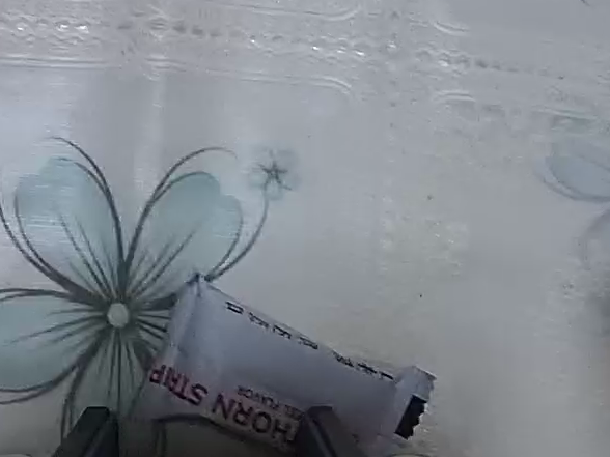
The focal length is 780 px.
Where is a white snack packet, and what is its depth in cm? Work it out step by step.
Pixel: (277, 384)
Opposite edges: (163, 344), (404, 441)
Span in the image = √((404 - 163)² + (441 - 344)²) = 260 px
Physical span ≈ 6.2 cm
Depth = focal length × physical span / span in the image = 780 × 6.2 / 260 = 18.6 cm
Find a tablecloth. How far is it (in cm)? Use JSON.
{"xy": [204, 6], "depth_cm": 18.1}
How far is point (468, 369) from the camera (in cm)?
18.6
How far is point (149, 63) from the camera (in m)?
0.180
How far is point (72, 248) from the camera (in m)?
0.178
